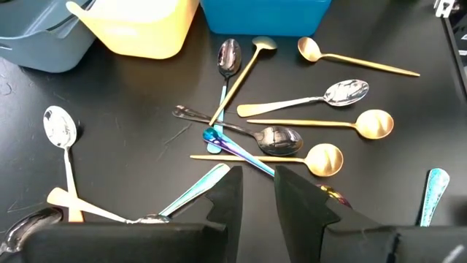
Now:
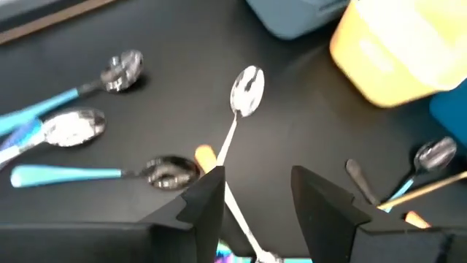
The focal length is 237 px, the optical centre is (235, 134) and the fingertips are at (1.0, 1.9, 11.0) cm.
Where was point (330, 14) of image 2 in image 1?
[79, 29]
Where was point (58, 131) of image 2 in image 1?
out of view
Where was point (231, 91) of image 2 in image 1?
[47, 136]
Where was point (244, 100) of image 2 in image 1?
[59, 134]
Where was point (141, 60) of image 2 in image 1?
out of view
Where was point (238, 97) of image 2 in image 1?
[53, 135]
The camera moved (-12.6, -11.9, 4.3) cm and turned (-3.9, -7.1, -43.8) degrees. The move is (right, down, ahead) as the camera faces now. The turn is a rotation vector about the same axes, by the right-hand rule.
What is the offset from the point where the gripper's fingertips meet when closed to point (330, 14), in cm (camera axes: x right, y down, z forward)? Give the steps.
In image 1: (79, 29)
Lens distortion: small
Without the rotation = (79, 29) rotated by (3.9, 7.1, 43.8) degrees = (228, -54)
Shift in x = 228 - 330 = -102 px
Pixels from centre = 228 - 235 = -7 px
Depth = (focal length * move right - pixels from centre * move ahead) / shift = (237 * (-12.6) - (-7) * 4.3) / (-102) = (-2986.2 - (-30.1)) / (-102) = -2956.1 / (-102) = 29.0 cm
Right of the camera = (x - centre x) * depth / focal length = (330 - 235) * 29.0 / 237 = 11.6 cm
Down from the camera = (y - centre y) * depth / focal length = (14 - 134) * 29.0 / 237 = -14.7 cm
From the fingertips = (right, down, depth) - fingertips = (11.6, -14.7, 29.0) - (1.0, 1.9, 11.0) = (10.6, -16.6, 18.0) cm
Would closing now pinch that exact spot? no
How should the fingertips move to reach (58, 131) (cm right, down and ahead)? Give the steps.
In image 1: out of view, so can't triangulate
Estimated depth ~ 22.7 cm
Right of the camera ~ -17.3 cm
Down from the camera ~ -0.2 cm
From the fingertips = (right, down, depth) - fingertips = (-17.3, -0.2, 22.7) - (1.0, 1.9, 11.0) = (-18.3, -2.1, 11.7) cm
Would closing now pinch that exact spot? no
